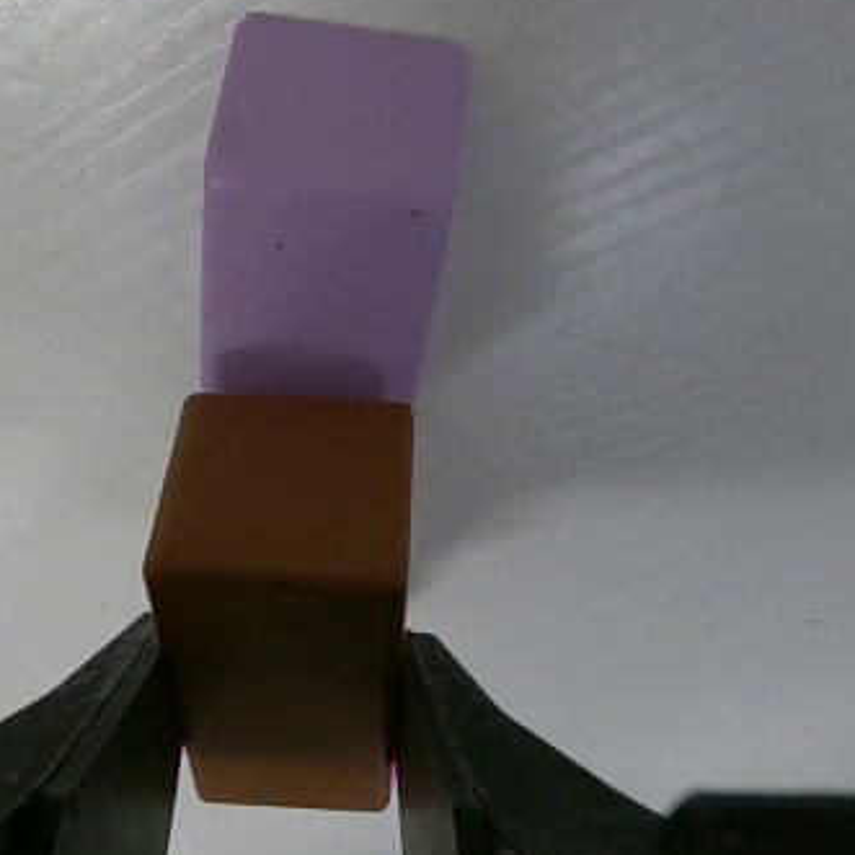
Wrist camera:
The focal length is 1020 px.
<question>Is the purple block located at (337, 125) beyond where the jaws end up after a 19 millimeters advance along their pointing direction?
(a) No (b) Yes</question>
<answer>b</answer>
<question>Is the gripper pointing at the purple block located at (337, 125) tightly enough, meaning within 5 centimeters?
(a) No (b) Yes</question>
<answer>a</answer>
